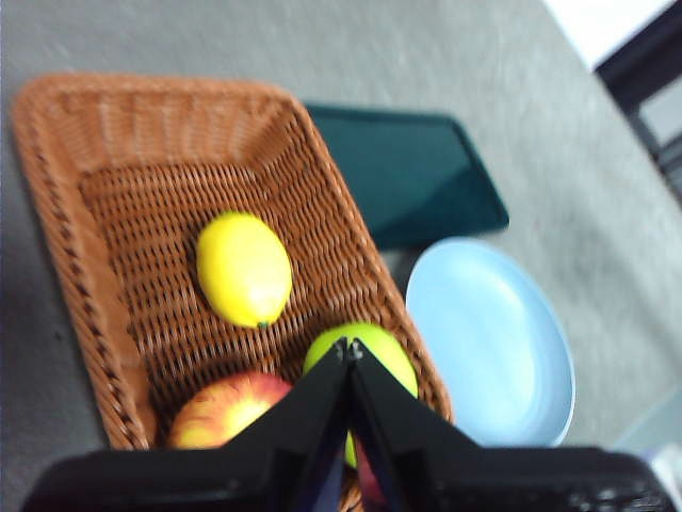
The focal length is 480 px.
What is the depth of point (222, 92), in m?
0.345
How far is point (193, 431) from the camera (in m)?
0.230
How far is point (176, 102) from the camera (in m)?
0.332
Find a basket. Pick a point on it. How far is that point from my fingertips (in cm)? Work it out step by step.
Where the fingertips would meet: pixel (348, 354), depth ≈ 13.3 cm
Basket: pixel (64, 228), depth ≈ 24.5 cm
Ahead = object depth - fingertip depth = 24.5 - 13.3 = 11.2 cm
Right of the fingertips ≈ -14.3 cm
Down from the fingertips ≈ -4.1 cm
Distance = √(ahead² + right² + down²) = √(11.2² + (-14.3)² + (-4.1)²) = 18.6 cm
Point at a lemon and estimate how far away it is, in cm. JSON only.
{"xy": [243, 268], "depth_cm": 28.9}
